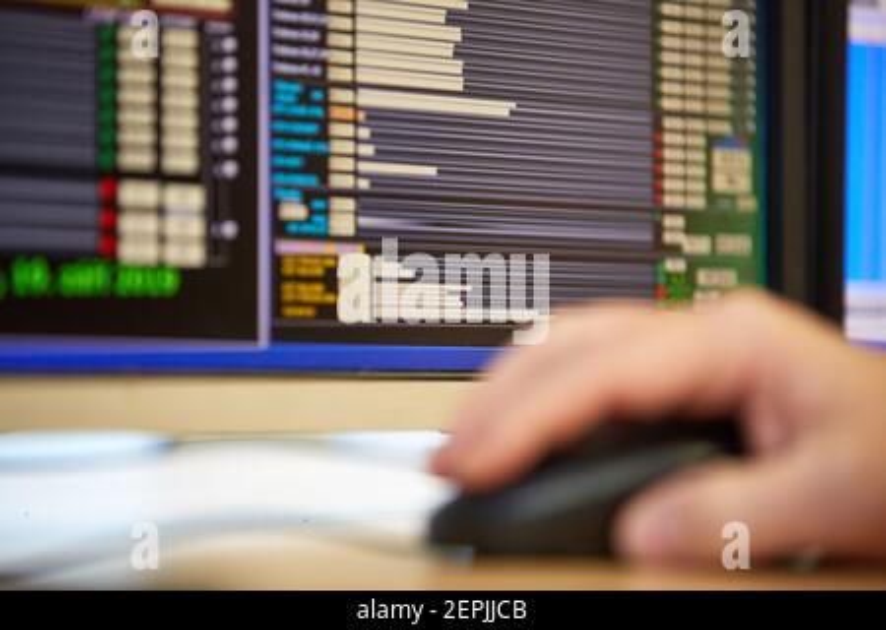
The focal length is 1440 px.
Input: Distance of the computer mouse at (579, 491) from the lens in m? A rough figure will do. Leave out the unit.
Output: 0.42
